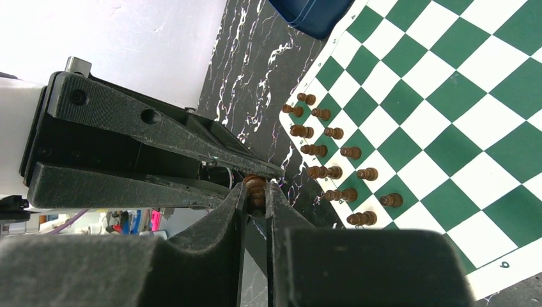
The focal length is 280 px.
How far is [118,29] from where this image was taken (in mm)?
595

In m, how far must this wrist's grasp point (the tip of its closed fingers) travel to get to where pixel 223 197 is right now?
0.026

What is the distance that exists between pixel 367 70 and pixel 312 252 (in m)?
0.346

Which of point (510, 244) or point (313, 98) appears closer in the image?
point (510, 244)

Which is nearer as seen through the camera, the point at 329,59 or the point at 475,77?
the point at 475,77

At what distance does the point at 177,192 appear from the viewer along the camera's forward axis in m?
0.157

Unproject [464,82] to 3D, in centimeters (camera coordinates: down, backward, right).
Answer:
(-6.9, -25.7, 18.1)

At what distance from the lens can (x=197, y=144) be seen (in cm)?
15.3

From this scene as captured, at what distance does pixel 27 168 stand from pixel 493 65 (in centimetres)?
34.3

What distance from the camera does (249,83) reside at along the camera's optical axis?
541 mm

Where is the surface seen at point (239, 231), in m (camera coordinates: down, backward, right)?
(0.027, -0.100, -0.012)

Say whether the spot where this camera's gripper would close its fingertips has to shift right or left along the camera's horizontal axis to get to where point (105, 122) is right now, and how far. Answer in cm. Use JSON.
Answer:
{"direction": "left", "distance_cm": 7.7}

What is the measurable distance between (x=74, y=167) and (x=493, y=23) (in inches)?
13.29

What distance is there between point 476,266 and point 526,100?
0.146 m

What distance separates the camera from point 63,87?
5.03 inches

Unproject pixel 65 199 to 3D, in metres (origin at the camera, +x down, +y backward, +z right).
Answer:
(0.021, -0.136, -0.102)

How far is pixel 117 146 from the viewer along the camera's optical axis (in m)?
0.161

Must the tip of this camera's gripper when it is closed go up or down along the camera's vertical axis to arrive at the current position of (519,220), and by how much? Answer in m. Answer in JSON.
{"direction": "down", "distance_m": 0.034}

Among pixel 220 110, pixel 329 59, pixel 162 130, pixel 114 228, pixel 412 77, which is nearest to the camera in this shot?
pixel 162 130

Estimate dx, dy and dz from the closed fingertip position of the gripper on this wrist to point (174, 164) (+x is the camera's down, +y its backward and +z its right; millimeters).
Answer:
(-12, -42, -59)

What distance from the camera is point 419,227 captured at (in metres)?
0.280

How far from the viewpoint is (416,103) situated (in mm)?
290

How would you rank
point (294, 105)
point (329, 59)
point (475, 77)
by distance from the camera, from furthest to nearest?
point (294, 105) > point (329, 59) > point (475, 77)

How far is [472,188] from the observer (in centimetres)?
24.7

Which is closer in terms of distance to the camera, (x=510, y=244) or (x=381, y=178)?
(x=510, y=244)

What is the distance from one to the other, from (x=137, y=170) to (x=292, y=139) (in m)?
0.288

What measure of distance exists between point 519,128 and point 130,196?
0.293m
